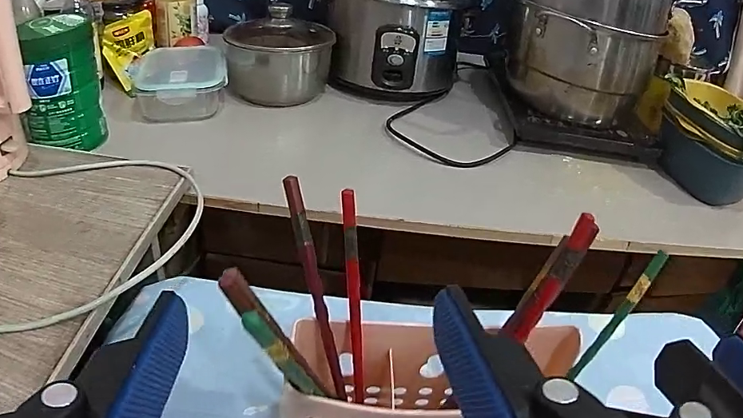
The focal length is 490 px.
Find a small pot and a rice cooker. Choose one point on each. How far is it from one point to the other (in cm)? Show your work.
Small pot: pixel (276, 60), depth ≈ 77.2 cm
Rice cooker: pixel (396, 2), depth ≈ 75.0 cm
Difference in the image plane ≈ 21.3 cm
Depth difference = 77.2 - 75.0 = 2.2 cm
Distance = √(difference in the image plane² + depth difference²) = √(21.3² + 2.2²) = 21.4 cm
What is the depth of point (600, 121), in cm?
70.1
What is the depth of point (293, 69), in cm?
78.7
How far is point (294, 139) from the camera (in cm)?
72.3
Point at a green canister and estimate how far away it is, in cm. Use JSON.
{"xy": [68, 118], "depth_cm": 62.1}
